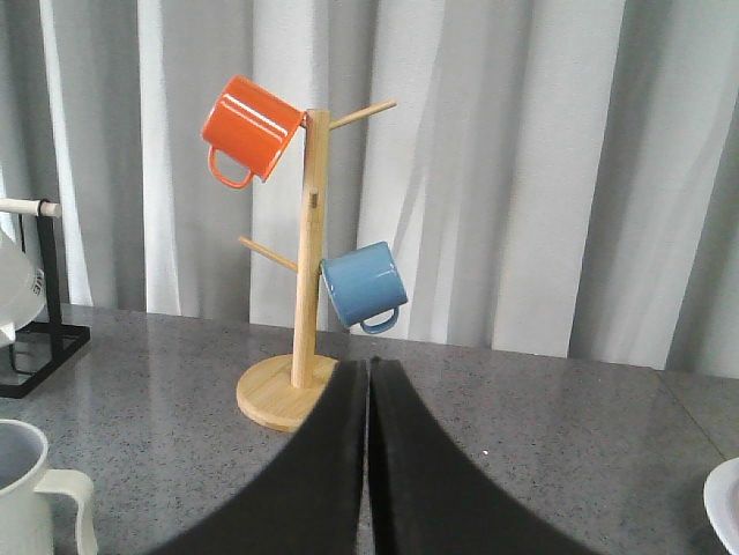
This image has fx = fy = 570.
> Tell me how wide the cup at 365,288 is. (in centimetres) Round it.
7 cm, roughly.
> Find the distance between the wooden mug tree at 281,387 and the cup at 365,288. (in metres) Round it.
My estimate is 0.15 m.
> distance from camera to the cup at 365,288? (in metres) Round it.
Around 0.53 m.
